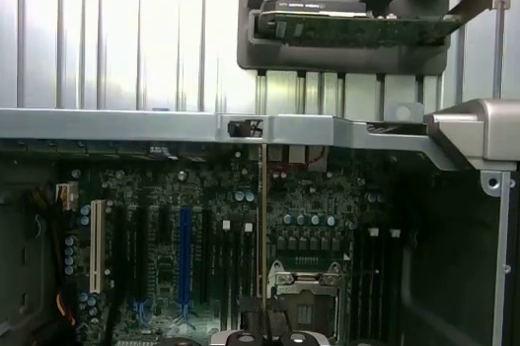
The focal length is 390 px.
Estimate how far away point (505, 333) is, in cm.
22.6
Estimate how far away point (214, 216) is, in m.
0.37
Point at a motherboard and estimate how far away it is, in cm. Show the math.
Pixel: (163, 252)
Opposite edges: (65, 266), (397, 227)
Apparent span = √((397 − 65)² + (266 − 227)²) = 334 px
True span ≈ 31.8 cm
Depth = focal length × true span / apparent span = 390 × 31.8 / 334 = 37.1 cm
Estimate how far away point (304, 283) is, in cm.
36.9
